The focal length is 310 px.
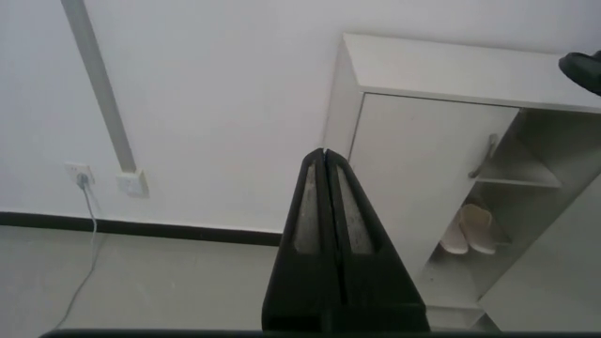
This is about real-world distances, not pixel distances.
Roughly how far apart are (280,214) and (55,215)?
2.324 feet

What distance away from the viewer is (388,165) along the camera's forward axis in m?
0.472

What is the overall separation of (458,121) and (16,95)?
0.916m

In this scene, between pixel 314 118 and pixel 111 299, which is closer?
pixel 314 118

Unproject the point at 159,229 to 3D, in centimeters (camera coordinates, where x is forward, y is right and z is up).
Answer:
(97.6, -43.9, -18.2)

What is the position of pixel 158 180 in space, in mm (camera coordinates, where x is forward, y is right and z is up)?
(852, -386, -23)

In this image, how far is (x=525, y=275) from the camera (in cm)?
65.8

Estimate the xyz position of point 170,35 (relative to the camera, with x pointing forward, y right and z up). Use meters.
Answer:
(0.604, -0.250, 0.270)

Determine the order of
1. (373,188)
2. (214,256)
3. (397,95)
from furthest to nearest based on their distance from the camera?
(214,256)
(373,188)
(397,95)

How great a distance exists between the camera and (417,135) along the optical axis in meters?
0.438

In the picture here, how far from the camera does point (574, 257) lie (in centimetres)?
56.4

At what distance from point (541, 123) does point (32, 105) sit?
45.08 inches

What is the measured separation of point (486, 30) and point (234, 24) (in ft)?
1.596

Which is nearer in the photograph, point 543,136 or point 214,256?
point 543,136

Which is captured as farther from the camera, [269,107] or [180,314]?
[180,314]

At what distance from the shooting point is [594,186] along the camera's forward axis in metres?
0.522

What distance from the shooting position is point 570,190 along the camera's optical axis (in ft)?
1.880

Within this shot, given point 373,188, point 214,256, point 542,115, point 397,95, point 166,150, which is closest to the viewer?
point 397,95

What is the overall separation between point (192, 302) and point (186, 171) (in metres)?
0.369

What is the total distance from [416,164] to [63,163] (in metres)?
0.891

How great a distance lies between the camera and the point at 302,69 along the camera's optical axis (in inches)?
25.24

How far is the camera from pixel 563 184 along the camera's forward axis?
58.8 cm

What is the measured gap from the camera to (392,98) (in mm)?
398
